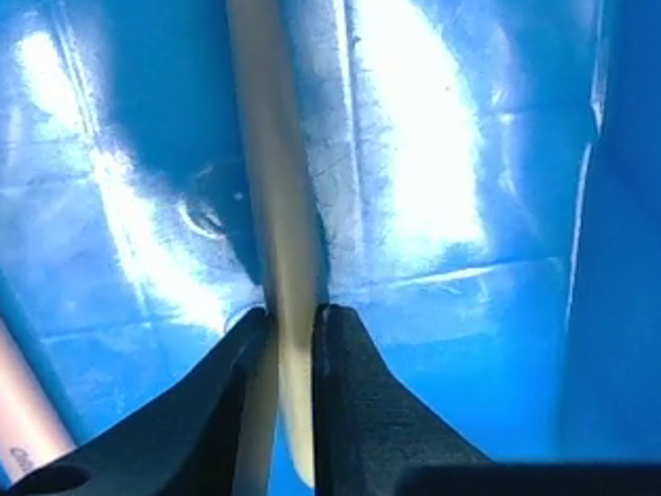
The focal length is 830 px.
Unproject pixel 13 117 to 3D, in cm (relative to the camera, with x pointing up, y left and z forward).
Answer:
(2.0, 4.9, 12.9)

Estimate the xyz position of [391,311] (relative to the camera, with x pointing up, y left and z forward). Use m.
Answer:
(-0.012, -0.012, 0.164)

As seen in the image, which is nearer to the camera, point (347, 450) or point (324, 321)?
point (347, 450)

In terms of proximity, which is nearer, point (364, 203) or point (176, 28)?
point (176, 28)

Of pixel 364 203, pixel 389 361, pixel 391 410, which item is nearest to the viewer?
pixel 391 410

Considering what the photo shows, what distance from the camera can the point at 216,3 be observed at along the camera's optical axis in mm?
121

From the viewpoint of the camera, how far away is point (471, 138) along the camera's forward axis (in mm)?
142

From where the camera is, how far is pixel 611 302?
152 mm

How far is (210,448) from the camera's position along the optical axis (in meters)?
0.085

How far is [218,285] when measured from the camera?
0.506ft

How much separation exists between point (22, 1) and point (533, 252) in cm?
10.0

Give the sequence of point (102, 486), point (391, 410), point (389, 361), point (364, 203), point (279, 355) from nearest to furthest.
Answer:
1. point (102, 486)
2. point (391, 410)
3. point (279, 355)
4. point (364, 203)
5. point (389, 361)

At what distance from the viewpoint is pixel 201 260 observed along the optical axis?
0.493 feet

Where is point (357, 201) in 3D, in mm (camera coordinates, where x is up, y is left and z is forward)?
(8, -5, 147)

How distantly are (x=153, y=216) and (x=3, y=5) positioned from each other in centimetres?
4.2

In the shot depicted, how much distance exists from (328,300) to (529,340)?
46 millimetres

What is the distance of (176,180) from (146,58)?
0.022 meters

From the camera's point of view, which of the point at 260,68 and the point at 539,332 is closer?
the point at 260,68

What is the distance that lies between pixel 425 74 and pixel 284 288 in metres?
0.046

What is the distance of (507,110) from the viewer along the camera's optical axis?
0.457 ft

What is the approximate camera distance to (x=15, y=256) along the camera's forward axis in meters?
0.144

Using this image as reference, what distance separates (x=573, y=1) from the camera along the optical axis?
12.8 cm

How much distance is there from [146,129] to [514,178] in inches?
2.55
